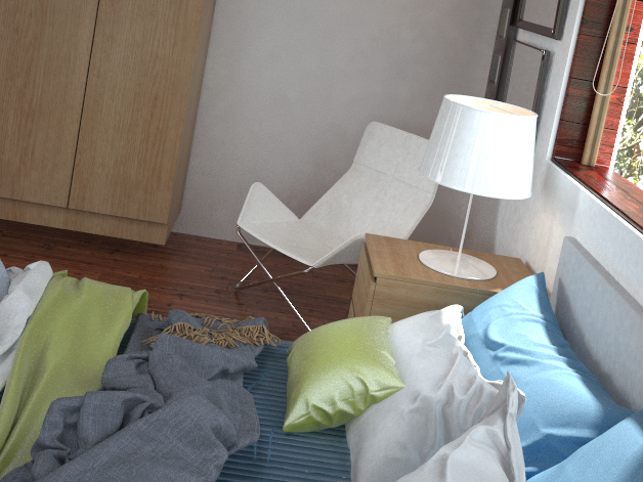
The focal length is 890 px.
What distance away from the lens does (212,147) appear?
453 cm

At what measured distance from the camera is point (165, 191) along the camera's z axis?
157 inches

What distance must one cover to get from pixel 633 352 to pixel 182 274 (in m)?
2.27

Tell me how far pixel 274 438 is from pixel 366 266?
99 centimetres

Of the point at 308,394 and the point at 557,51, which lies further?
the point at 557,51

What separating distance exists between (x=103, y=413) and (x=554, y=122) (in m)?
2.07

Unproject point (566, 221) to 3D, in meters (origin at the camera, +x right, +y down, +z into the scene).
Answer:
(0.84, -0.07, 3.08)

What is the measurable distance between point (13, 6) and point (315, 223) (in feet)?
5.34

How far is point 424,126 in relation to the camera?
14.8 ft

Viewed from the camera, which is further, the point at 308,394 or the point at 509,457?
the point at 308,394

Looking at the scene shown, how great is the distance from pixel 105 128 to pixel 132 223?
0.45 metres

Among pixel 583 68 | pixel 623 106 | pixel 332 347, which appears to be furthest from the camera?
pixel 583 68

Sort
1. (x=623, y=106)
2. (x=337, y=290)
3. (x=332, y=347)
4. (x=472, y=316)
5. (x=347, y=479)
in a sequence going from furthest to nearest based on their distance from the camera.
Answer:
(x=337, y=290) > (x=623, y=106) > (x=472, y=316) > (x=332, y=347) > (x=347, y=479)

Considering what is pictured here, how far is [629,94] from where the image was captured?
3.00 meters

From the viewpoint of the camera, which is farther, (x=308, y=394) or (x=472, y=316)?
(x=472, y=316)

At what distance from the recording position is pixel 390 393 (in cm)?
235

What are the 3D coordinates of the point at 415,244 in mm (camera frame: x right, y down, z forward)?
(351, 9, 3398)

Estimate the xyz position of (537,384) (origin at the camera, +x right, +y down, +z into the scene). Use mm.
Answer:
(548, 356, 2358)

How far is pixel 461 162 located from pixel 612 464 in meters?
1.23

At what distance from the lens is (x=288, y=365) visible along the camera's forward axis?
263 cm

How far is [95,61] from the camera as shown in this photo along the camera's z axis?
3.80 meters

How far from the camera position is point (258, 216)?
3.95 m

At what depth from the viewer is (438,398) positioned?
2247mm
